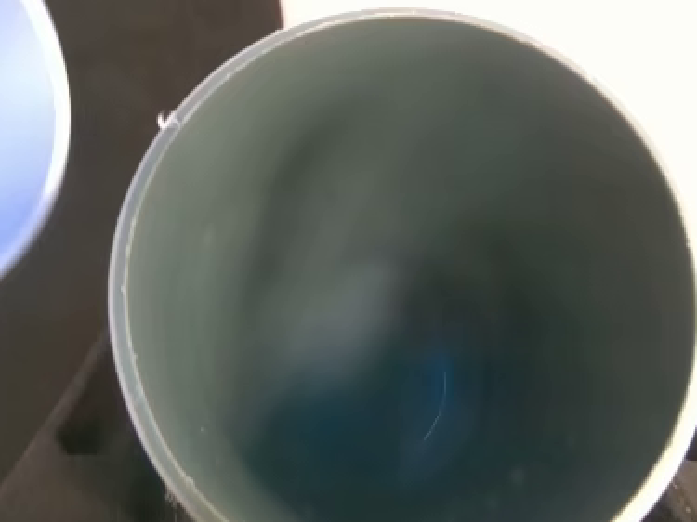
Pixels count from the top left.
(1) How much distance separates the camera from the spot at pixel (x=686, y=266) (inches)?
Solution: 2.8 in from the camera.
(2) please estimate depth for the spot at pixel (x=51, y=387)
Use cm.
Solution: 23.7 cm or so.
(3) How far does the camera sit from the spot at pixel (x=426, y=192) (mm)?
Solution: Approximately 111 mm.
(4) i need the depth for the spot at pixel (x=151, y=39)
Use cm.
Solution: It's about 25.2 cm away.
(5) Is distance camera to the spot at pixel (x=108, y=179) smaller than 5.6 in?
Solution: No.
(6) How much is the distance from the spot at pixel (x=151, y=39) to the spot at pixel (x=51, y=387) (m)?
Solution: approx 0.148 m
